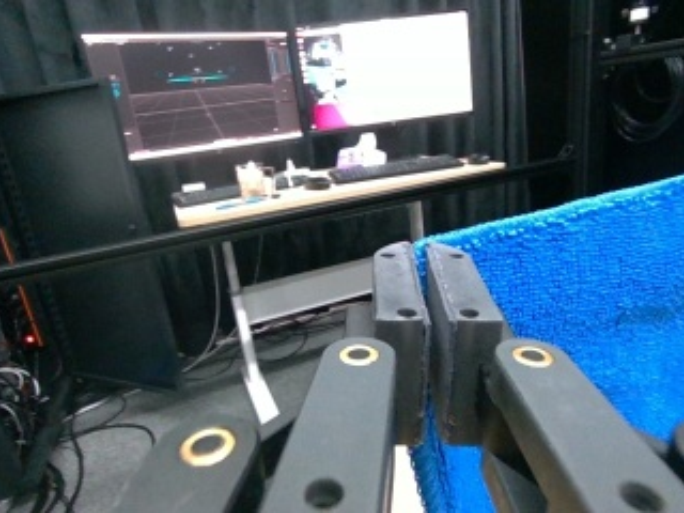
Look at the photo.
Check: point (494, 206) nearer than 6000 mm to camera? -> yes
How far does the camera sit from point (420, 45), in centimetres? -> 158.4 cm
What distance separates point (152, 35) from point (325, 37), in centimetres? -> 53.3 cm
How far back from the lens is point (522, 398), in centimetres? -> 6.2 cm
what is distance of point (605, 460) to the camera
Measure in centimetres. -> 5.0 cm
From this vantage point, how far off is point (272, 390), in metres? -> 1.701 m
